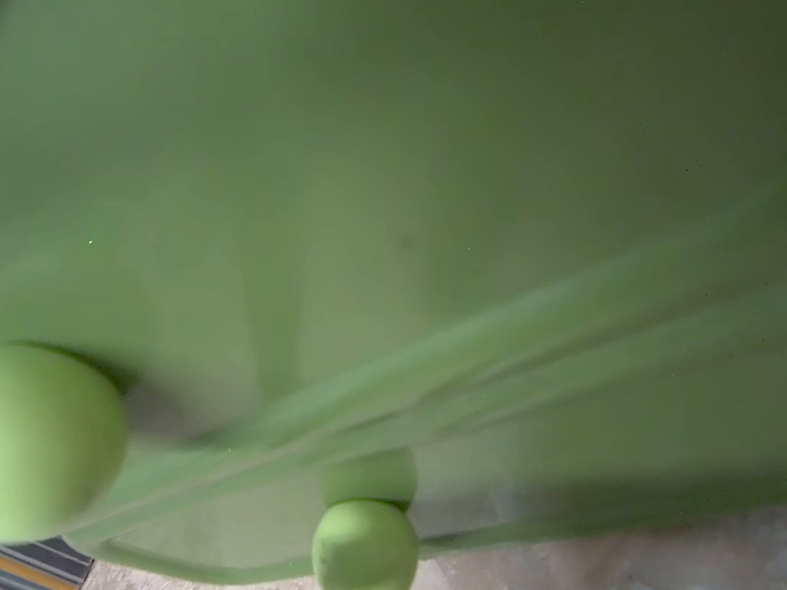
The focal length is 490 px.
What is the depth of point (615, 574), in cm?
11.7
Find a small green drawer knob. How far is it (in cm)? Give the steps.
Location: (17, 428)
Endpoints: (16, 345), (16, 541)
Apparent size = 541 - 345 = 196 px
Real size ≈ 2.1 cm
Distance = focal length · real size / apparent size = 490 · 2.1 / 196 = 5.2 cm
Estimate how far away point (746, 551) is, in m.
0.104
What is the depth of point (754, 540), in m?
0.104
